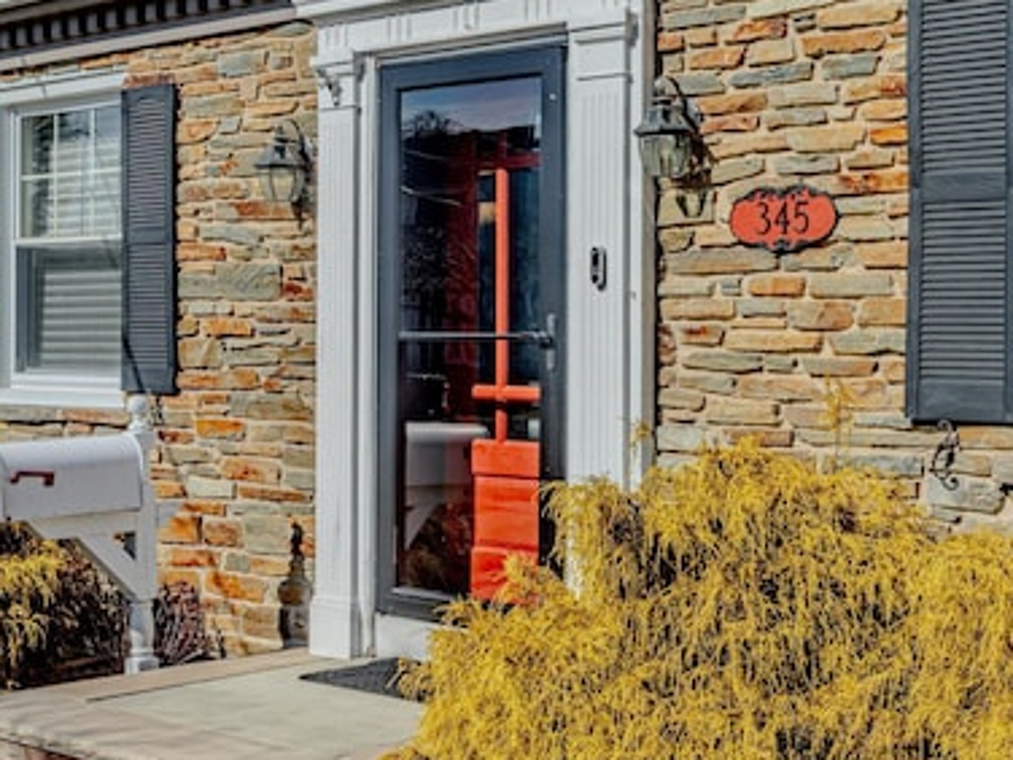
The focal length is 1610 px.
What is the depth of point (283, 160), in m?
6.46
